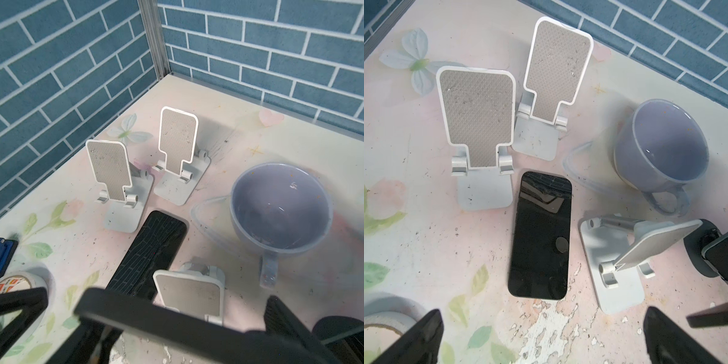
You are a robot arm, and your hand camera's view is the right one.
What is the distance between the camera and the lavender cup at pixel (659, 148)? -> Roughly 328 mm from the viewpoint.
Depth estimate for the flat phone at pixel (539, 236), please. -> It's about 261 mm away.
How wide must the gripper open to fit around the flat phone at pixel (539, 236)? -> That'd be about 74 mm.
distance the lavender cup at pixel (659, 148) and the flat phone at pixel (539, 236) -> Roughly 237 mm in a straight line.
